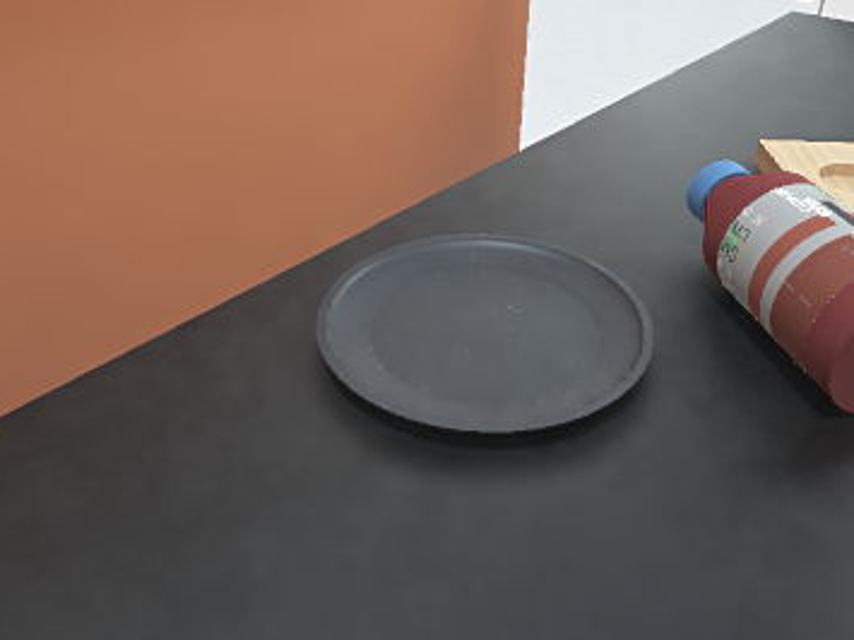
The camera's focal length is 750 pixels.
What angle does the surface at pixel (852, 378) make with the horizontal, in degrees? 90°
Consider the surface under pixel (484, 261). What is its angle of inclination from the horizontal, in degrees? 14°
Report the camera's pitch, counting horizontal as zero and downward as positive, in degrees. 36°
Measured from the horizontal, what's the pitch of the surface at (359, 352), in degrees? 16°
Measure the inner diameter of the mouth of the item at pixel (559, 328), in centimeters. 12.4 cm
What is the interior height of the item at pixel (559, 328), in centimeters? 0.7 cm
